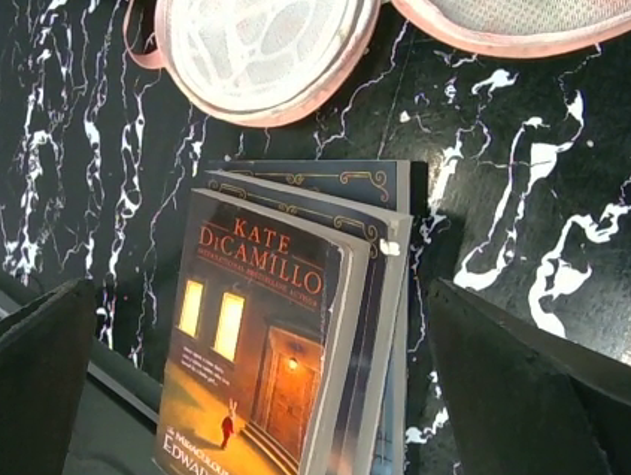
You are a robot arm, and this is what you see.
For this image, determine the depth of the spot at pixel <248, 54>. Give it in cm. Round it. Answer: Depth: 39 centimetres.
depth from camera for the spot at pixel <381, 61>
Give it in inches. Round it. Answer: The camera is 14 inches from the spot at pixel <381, 61>.
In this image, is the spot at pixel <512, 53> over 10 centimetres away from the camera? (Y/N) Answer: Y.
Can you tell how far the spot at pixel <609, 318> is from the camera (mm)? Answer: Around 300 millimetres.
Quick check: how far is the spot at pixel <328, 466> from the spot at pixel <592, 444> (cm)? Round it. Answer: The distance is about 27 centimetres.
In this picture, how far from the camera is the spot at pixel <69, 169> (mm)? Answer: Roughly 517 millimetres.
